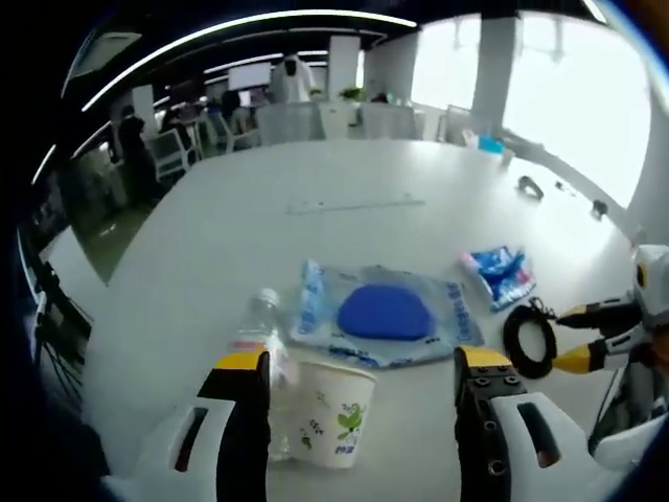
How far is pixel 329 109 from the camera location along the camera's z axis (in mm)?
2432

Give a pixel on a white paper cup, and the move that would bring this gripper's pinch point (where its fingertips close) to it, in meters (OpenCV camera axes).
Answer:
[332,410], offset (-0.013, 0.055, 0.002)

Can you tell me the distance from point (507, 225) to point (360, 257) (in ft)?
1.23

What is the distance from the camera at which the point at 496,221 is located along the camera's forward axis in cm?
44.3

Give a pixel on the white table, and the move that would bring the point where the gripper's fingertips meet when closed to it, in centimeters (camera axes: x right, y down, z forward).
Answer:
(209, 261), offset (-23.8, -4.3, 18.3)

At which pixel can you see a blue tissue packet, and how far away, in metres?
(500, 274), 0.285 metres

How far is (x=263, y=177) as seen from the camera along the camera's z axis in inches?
21.64

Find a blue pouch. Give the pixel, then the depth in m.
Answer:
(385, 312), 0.249 m

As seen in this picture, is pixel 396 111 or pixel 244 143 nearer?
pixel 396 111

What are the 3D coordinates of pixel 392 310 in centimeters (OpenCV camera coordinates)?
(4.2, 6.1, 25.1)

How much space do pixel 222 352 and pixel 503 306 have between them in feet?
1.23

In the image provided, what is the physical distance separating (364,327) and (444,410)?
128 millimetres

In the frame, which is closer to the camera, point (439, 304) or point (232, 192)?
point (439, 304)

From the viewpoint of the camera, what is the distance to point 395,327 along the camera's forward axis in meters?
0.24

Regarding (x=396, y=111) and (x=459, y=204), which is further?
(x=396, y=111)

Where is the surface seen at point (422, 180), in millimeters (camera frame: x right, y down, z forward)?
(184, -212, 568)

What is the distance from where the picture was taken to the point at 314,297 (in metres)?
0.25

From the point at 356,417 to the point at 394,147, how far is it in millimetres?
889

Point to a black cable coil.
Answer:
(527,342)

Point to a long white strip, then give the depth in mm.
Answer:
[355, 205], 441 mm

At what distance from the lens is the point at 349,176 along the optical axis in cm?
55.4

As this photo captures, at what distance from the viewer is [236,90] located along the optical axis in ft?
6.42

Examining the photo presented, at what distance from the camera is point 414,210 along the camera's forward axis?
1.449 ft
